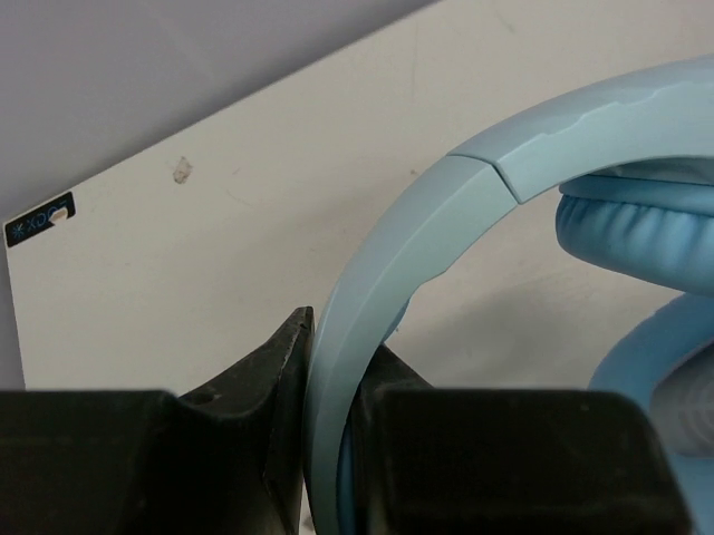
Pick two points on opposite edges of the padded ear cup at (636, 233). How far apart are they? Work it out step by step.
True span ≈ 2.1 cm
Opposite edges: (633, 275), (641, 180)
Span in pixels = sqrt((641 - 633)^2 + (275 - 180)^2) = 95 px
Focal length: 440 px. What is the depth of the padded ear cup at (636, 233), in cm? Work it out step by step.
Depth = focal length * true span / span in pixels = 440 * 2.1 / 95 = 9.7 cm
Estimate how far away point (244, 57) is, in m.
0.459
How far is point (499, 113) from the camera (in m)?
0.415
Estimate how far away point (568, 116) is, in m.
0.078
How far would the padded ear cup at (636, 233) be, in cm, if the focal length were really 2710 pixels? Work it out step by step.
Depth = focal length * true span / span in pixels = 2710 * 2.1 / 95 = 59.9 cm
